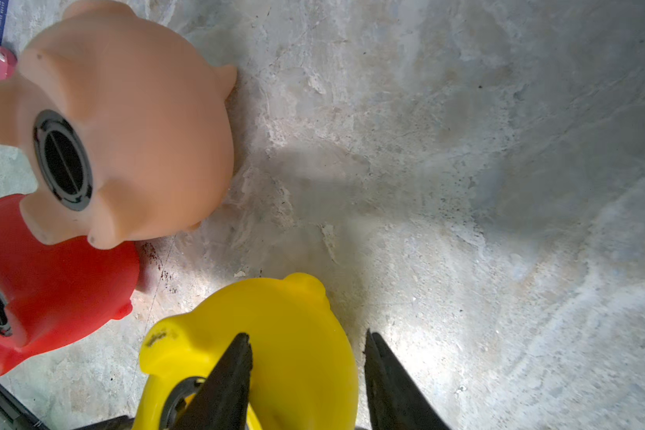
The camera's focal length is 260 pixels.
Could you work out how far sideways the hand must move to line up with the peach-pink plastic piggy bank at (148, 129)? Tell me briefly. 69 millimetres to the left, approximately.
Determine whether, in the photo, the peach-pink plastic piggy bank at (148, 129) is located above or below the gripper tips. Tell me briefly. The peach-pink plastic piggy bank at (148, 129) appears above the gripper tips in the photo.
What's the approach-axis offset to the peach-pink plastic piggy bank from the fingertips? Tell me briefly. Roughly 52 millimetres.
